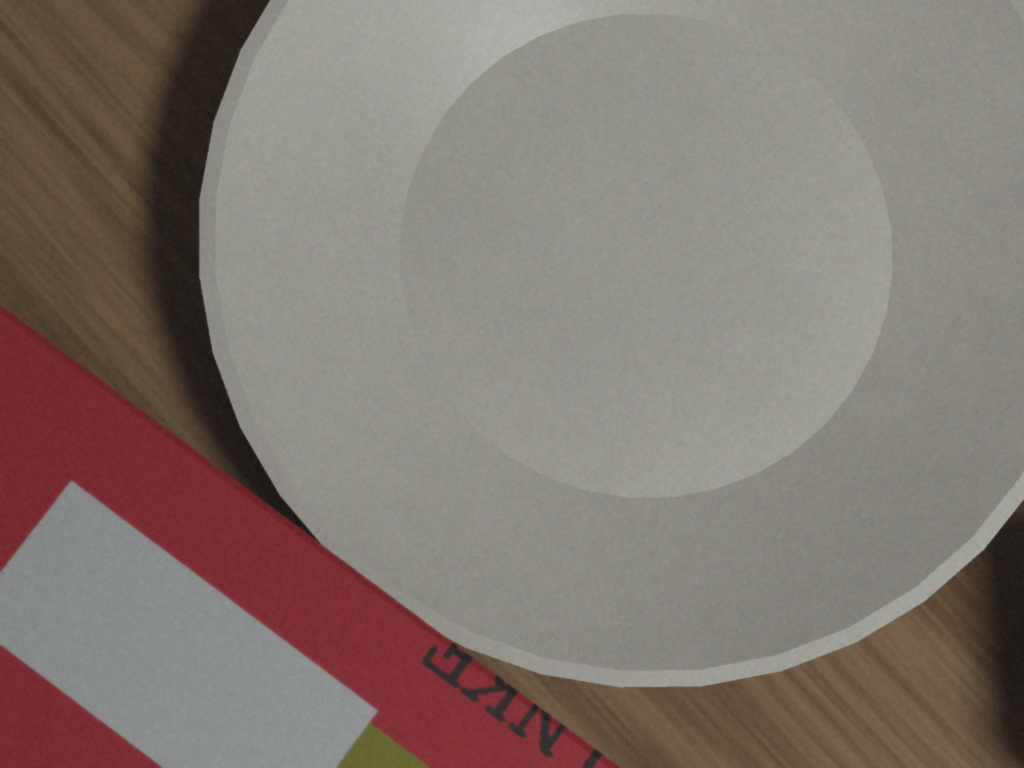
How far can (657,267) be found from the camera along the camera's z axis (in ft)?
1.775

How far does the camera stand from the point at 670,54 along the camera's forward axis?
54.7 cm

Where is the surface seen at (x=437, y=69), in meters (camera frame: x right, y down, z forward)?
(-0.014, -0.061, 0.543)

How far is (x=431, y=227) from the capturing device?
1.778 feet

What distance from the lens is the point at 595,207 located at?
543 millimetres

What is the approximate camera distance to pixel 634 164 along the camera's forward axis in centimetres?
54.4

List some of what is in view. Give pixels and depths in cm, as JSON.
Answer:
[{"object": "plate", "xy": [630, 312], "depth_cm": 54.0}]

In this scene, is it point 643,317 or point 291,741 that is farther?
point 643,317

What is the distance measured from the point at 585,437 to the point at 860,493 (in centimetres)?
5.3

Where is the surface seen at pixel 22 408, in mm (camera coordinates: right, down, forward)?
(-55, 3, 318)

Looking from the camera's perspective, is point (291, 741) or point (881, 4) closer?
point (291, 741)

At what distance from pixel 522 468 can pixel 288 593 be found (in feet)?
0.726

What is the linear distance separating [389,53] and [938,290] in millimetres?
114

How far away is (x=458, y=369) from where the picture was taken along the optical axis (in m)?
0.538

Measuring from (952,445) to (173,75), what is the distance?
0.167 meters

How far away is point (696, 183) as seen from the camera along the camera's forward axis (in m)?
0.544

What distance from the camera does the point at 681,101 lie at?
54.6 cm

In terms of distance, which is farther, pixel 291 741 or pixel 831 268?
pixel 831 268
